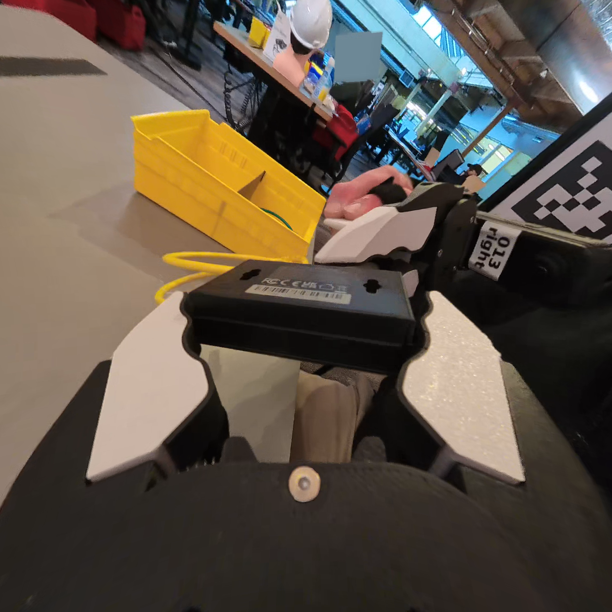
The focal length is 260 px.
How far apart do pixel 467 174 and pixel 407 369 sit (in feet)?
11.689

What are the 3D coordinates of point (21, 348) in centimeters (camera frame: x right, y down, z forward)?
(-24.1, 3.6, 21.8)

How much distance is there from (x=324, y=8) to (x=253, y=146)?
137.9cm

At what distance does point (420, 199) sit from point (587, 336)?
240 millimetres

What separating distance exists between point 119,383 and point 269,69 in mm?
1897

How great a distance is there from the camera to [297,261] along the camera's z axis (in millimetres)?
423

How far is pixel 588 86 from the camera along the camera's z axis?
3.162 m

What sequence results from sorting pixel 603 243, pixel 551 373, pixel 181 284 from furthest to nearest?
1. pixel 181 284
2. pixel 551 373
3. pixel 603 243

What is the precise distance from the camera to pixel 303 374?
441mm

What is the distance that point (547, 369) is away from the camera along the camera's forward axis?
0.252 meters

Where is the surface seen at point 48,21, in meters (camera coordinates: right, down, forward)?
(-0.571, -0.632, 0.571)

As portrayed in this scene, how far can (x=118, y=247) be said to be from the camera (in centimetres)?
32.7

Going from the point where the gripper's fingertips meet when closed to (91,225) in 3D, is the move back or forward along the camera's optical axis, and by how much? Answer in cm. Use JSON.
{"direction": "forward", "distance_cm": 18.2}

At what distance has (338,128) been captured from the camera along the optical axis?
1.975m

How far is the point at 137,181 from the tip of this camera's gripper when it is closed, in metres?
0.394

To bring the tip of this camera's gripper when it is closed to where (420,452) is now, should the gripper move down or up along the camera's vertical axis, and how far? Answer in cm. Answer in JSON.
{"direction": "down", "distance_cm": 4.7}

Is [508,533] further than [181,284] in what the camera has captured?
No

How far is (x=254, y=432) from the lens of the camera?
281 millimetres

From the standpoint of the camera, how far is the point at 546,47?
3.023m

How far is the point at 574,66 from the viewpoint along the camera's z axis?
120.98 inches

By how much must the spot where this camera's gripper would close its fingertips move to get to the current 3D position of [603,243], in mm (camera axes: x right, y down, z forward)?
(175, -27, 8)

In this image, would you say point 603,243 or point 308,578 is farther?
point 603,243

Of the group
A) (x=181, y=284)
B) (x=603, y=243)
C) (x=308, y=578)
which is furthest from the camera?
(x=181, y=284)

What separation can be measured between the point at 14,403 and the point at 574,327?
0.501 m

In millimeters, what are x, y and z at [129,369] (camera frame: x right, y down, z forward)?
(-53, 19, 78)

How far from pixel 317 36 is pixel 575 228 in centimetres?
155.9

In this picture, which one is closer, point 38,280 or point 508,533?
point 508,533
